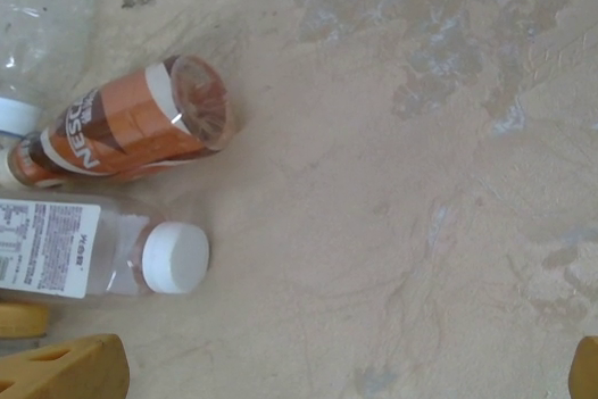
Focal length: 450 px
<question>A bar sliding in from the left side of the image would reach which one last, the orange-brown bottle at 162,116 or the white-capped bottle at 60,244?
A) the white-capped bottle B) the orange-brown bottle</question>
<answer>B</answer>
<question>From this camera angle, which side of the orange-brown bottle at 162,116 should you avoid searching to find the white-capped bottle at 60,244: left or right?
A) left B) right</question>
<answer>B</answer>
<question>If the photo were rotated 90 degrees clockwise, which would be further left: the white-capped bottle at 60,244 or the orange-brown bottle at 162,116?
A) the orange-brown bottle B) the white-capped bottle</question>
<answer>B</answer>
